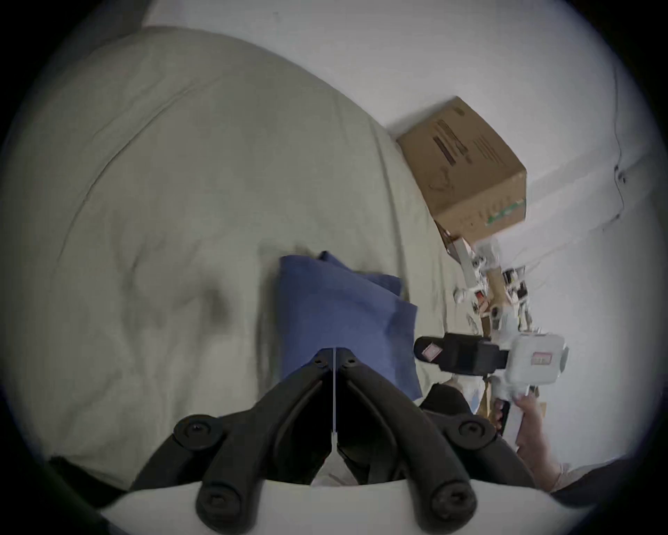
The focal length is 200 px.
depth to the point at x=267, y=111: 10.9 inches
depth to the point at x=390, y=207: 18.4 inches
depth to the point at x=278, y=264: 8.0 inches
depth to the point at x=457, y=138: 27.8 inches
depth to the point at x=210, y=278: 5.9 inches
